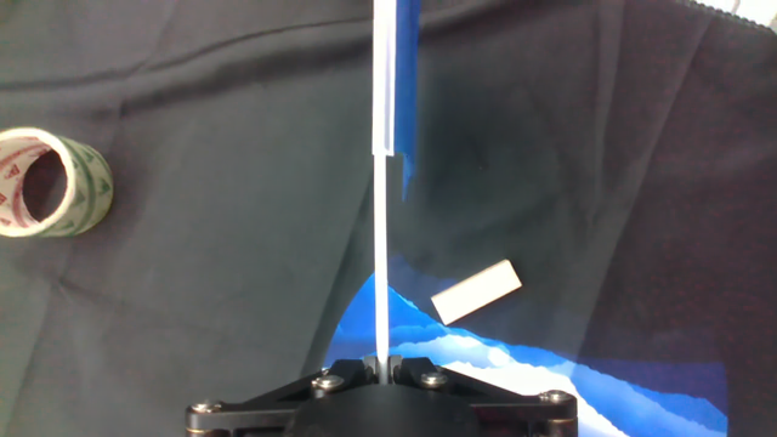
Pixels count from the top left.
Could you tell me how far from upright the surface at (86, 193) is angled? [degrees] 2°
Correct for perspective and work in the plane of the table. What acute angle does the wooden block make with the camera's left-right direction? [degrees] 26°
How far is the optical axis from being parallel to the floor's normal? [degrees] 2°
